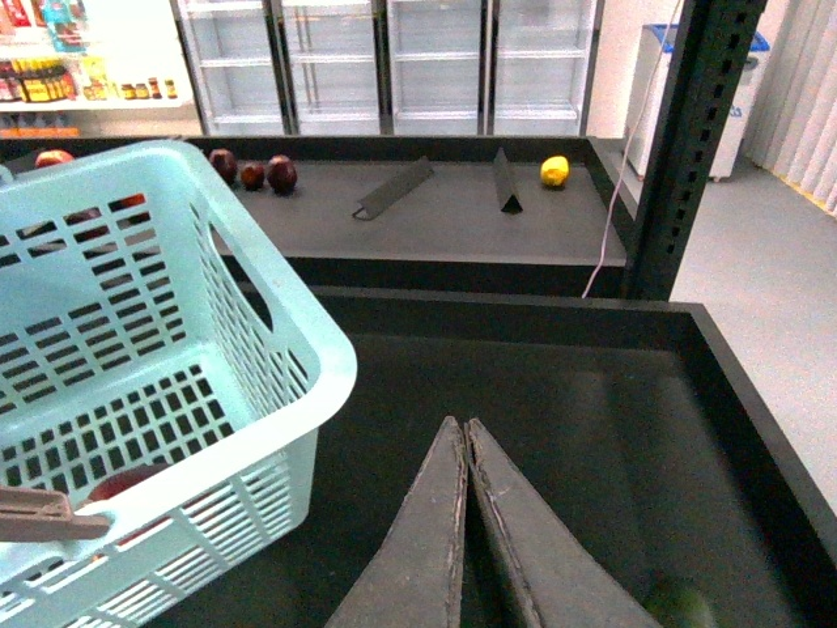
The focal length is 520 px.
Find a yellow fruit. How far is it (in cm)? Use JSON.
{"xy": [556, 172], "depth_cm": 128.1}
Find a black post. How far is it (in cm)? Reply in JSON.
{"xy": [687, 145], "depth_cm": 63.7}
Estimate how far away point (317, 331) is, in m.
0.266
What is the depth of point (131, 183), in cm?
38.7
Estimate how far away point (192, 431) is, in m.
0.450
